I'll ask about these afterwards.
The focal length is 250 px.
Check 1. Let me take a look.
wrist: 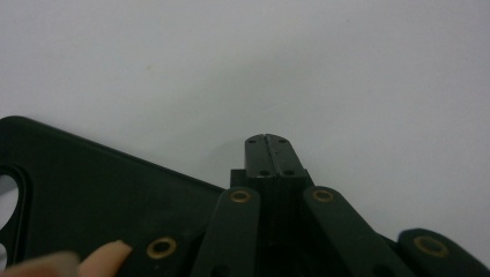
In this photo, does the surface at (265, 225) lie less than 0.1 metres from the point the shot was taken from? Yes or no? yes
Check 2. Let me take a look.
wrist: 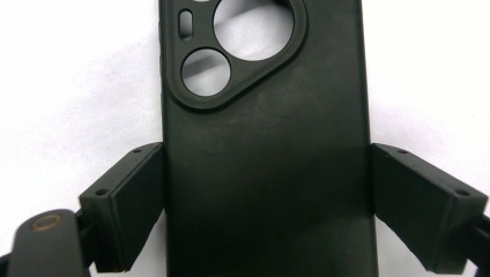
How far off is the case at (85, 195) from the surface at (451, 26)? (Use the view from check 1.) 0.198 metres
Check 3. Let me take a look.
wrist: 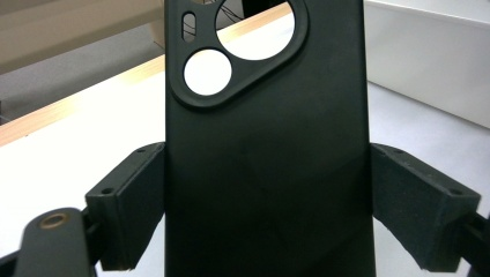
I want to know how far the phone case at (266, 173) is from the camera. 0.087 metres
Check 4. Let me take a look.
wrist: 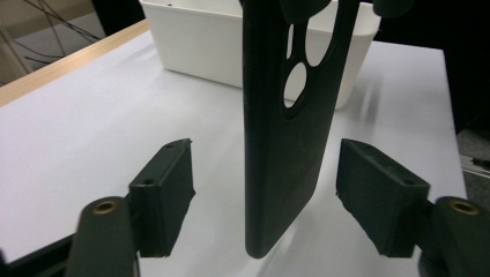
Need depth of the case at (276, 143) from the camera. 0.088 metres
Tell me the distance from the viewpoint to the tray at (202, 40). 0.302 metres
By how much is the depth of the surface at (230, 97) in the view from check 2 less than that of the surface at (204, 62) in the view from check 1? 0.062 metres
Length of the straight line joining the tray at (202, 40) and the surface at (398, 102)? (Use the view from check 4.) 0.259 metres
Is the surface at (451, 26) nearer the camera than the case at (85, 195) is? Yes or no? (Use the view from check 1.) no
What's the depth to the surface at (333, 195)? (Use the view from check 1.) 0.071 metres
